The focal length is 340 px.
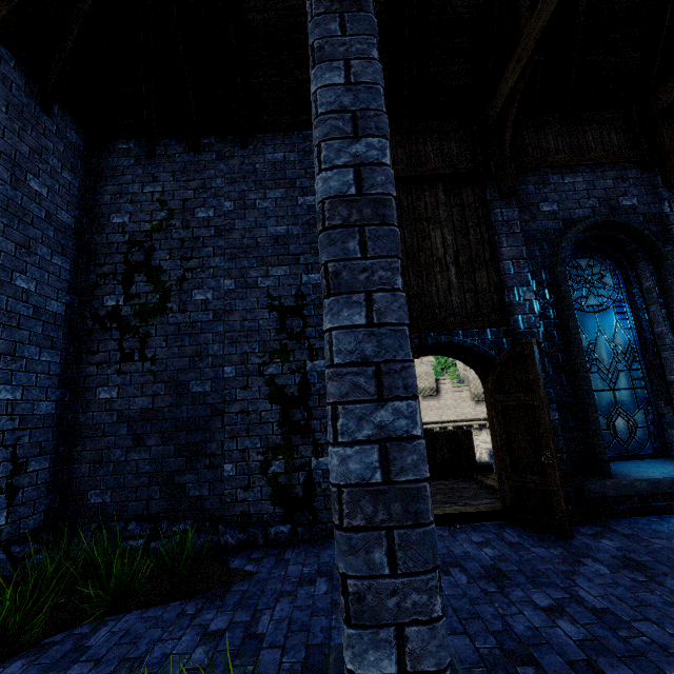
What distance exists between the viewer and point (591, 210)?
19.7 ft

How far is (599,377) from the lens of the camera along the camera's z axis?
5.79 m

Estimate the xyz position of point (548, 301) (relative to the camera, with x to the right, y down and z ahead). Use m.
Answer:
(3.55, -0.59, 5.66)

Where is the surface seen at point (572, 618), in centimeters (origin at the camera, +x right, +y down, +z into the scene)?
(199, 238, 284)

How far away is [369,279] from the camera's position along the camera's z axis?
1.88 metres

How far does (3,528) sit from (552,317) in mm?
8373

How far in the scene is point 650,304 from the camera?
571 centimetres

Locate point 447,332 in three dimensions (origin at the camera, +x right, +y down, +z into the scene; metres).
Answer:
(1.85, -0.08, 5.68)

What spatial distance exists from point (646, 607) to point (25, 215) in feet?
27.9

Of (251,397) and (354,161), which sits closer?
(354,161)

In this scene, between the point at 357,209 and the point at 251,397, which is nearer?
the point at 357,209

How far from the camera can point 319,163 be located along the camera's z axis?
2061 millimetres

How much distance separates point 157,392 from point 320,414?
104 inches

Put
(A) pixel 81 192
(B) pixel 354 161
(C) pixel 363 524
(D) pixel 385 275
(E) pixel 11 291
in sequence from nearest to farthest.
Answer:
(C) pixel 363 524, (D) pixel 385 275, (B) pixel 354 161, (E) pixel 11 291, (A) pixel 81 192

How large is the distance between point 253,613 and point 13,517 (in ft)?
11.9

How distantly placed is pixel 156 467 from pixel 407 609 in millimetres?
4846

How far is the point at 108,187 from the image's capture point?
6.19 meters

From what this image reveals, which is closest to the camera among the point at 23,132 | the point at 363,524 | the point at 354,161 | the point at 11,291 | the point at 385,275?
the point at 363,524

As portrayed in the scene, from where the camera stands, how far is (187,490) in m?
5.11

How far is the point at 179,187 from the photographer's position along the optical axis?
6.18 metres

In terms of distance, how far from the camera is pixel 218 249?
19.4 ft

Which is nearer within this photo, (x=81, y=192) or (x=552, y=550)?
(x=552, y=550)

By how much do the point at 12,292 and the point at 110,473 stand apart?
2.92m
